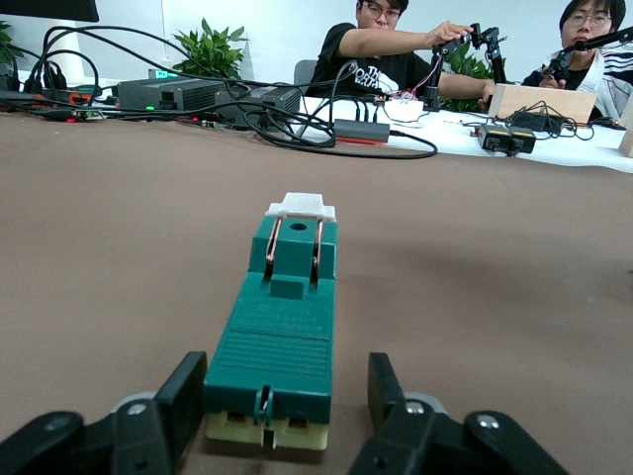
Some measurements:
### Give your best guess for how wide the load switch is.
Probably around 4.2cm.

### What's the distance from my viewpoint to the load switch?
15.2cm from the camera.

